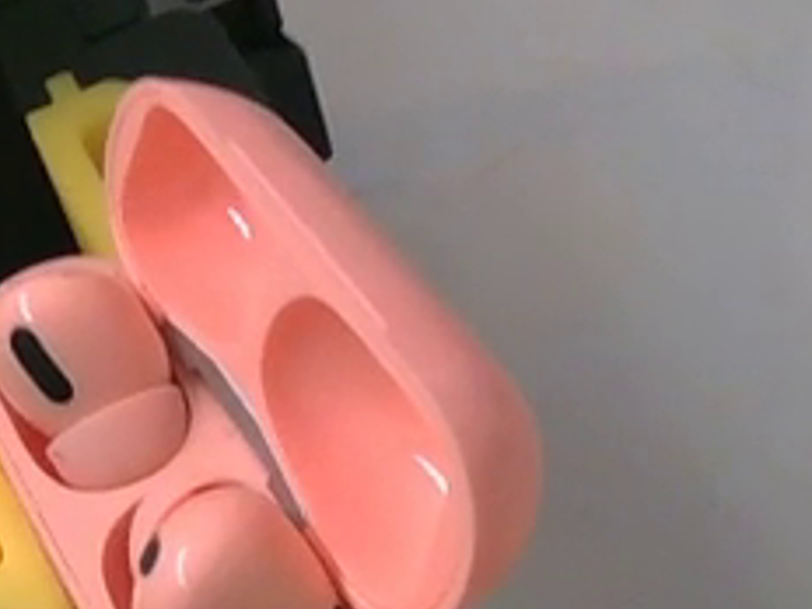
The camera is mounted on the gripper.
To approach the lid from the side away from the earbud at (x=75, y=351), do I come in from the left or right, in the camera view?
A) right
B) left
A

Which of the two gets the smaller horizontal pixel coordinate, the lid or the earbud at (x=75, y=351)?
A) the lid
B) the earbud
B

